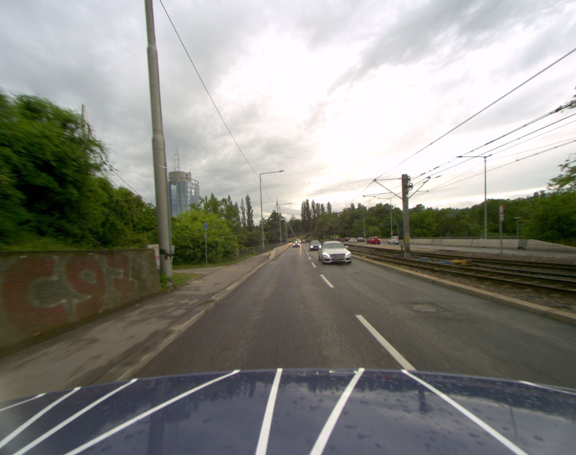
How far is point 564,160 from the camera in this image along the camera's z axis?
21.9 metres

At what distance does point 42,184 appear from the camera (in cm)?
522

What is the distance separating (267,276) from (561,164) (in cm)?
2760

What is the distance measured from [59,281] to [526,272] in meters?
14.7

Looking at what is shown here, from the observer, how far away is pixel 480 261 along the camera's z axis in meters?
15.2

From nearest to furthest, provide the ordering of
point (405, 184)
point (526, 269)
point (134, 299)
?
point (134, 299)
point (526, 269)
point (405, 184)

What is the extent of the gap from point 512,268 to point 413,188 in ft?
29.2

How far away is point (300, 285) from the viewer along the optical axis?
884 centimetres

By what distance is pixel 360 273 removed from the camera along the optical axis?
11184 mm

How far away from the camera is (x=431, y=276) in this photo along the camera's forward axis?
33.7 feet

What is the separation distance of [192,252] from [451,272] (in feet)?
47.4

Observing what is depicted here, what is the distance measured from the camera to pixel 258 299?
282 inches

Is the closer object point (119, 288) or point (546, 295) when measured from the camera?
point (119, 288)

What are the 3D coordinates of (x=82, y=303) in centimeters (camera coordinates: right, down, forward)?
(-394, 144, 438)

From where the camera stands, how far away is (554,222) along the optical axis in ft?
73.4

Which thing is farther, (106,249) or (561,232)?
(561,232)

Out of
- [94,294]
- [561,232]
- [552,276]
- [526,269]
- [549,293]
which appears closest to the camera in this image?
[94,294]

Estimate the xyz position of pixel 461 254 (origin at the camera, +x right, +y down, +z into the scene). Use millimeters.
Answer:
(13416, 2177, 19174)

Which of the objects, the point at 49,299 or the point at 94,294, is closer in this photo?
the point at 49,299

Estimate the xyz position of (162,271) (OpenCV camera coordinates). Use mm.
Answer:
(-4127, 1430, 7646)

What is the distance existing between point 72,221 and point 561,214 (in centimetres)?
3453

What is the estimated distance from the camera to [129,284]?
229 inches

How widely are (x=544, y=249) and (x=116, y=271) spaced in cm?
2952
